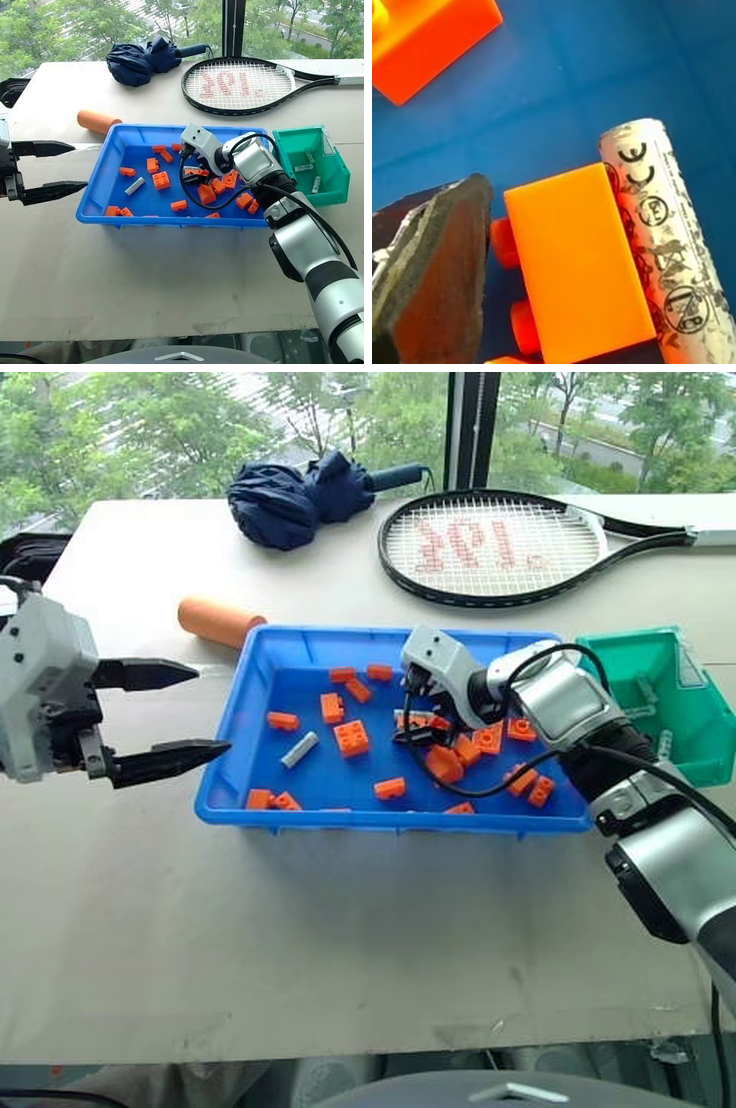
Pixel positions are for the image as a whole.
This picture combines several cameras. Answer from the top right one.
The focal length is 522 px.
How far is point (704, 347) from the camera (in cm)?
8.5
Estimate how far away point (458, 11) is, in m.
0.103
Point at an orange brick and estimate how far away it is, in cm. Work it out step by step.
Position in the image: (575, 263)
Opposite edges: (539, 181), (592, 357)
Span in the image = √((592 - 539)² + (357 - 181)²) = 184 px
Physical span ≈ 3.0 cm
Distance from the camera = focal length · physical span / span in the image = 522 · 3.0 / 184 = 8.5 cm
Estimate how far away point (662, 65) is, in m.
0.113
